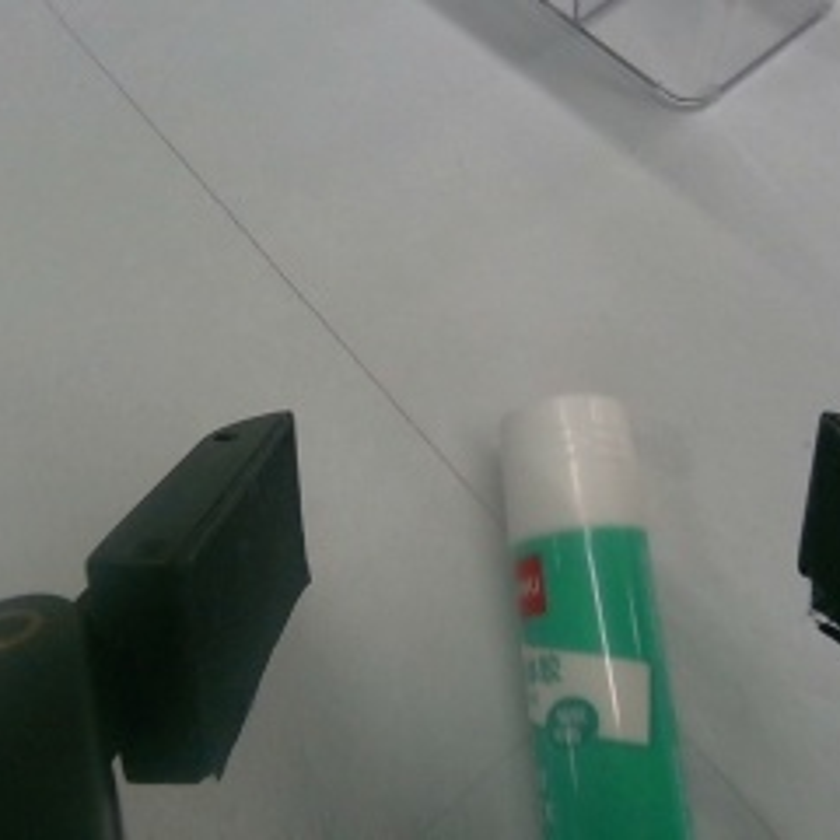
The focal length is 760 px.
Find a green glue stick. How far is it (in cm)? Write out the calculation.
Pixel: (593, 614)
Endpoints: (524, 629), (656, 613)
Apparent span = √((656 - 524)² + (629 - 613)²) = 133 px
Actual span ≈ 2.3 cm
Distance = focal length × actual span / apparent span = 760 × 2.3 / 133 = 13.1 cm
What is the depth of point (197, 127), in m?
0.204
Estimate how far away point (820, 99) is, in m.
0.195
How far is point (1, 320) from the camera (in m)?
0.186
